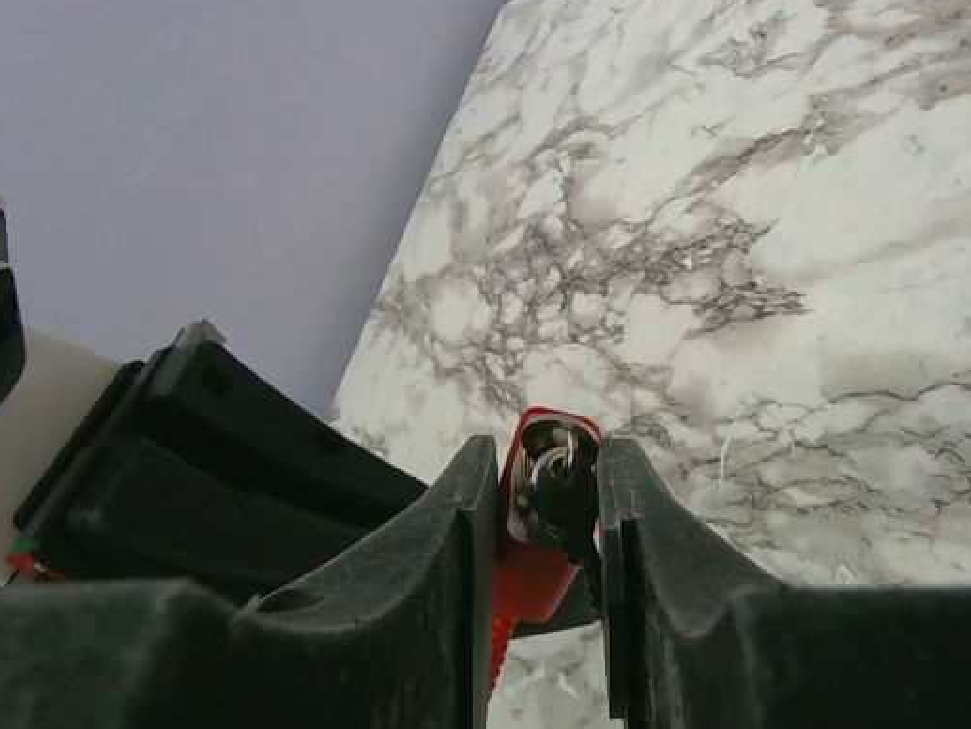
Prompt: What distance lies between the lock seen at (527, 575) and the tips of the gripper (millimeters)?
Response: It measures 26 millimetres.

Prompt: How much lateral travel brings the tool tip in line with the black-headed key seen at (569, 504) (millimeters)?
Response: That's 3 millimetres to the right.

